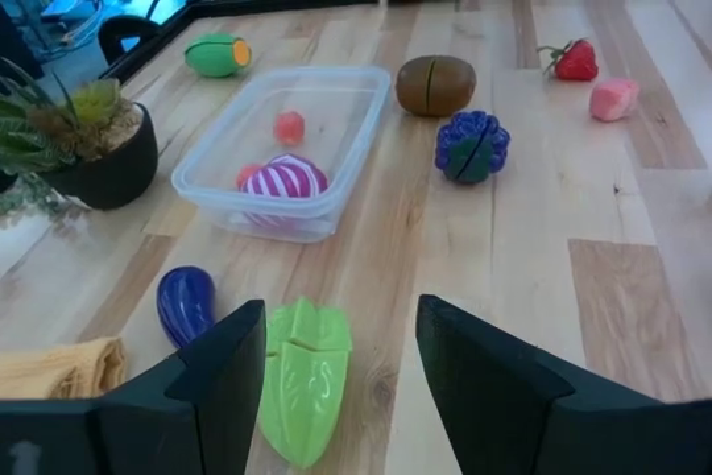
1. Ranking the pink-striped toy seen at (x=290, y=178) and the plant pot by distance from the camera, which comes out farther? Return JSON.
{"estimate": "plant pot"}
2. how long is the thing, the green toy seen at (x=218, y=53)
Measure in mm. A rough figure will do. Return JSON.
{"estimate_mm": 81}
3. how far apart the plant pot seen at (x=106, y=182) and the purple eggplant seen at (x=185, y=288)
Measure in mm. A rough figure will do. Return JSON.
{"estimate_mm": 142}
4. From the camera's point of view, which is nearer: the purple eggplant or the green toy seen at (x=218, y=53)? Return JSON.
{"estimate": "purple eggplant"}
